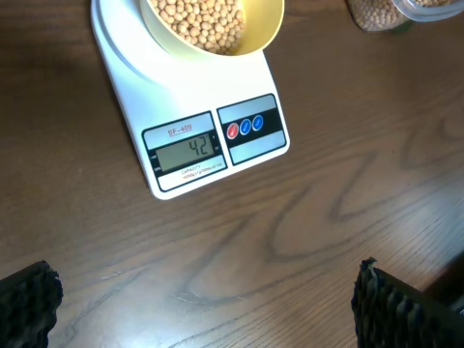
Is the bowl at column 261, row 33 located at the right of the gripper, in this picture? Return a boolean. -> true
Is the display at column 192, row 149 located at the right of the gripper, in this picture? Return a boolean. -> false
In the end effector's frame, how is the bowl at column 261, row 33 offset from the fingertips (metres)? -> 0.043 to the right, then 0.062 up, then 0.214 forward
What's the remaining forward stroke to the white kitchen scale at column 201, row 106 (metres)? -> 0.209
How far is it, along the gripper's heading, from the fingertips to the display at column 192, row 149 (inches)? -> 7.4
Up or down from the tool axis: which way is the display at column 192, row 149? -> down
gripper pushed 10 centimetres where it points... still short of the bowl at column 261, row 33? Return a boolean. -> true
